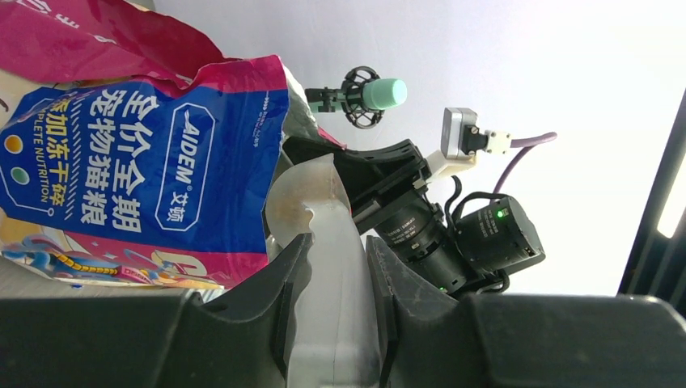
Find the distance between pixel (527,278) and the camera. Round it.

The depth is 85 cm.

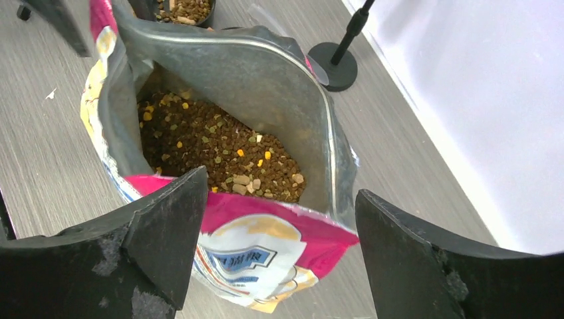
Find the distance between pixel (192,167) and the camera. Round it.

The depth is 34 cm.

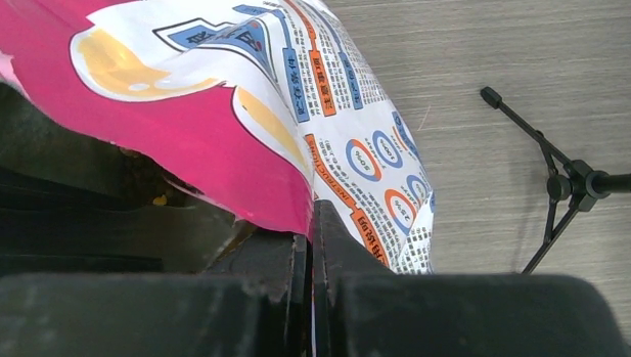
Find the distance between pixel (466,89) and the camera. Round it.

The depth is 43 cm.

